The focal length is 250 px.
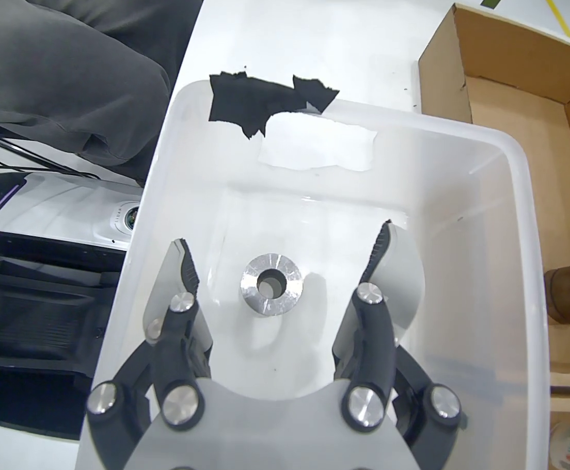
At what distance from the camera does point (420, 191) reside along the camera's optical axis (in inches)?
7.82

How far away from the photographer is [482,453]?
0.116m

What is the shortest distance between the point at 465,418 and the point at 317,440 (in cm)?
14.1

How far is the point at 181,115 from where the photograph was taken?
0.422ft

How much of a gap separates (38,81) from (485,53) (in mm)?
545

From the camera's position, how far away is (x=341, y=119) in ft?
0.456

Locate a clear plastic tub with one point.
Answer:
[522,180]

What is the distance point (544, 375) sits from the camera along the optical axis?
0.333ft

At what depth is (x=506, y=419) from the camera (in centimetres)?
10.9

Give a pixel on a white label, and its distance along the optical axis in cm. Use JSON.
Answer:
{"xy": [319, 141], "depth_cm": 15.9}

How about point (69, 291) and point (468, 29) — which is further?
point (69, 291)

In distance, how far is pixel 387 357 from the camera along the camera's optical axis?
0.228 ft

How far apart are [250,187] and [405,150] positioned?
12.7 centimetres

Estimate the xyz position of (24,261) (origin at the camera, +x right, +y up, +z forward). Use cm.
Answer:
(-59.1, -6.0, 52.9)

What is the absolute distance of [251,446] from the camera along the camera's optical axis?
0.051 m

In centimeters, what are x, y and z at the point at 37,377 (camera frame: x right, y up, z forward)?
(-48.0, -27.6, 44.1)

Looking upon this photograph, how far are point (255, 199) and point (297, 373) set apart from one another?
147mm

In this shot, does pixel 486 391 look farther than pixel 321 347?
No

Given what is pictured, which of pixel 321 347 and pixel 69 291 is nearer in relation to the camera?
pixel 321 347
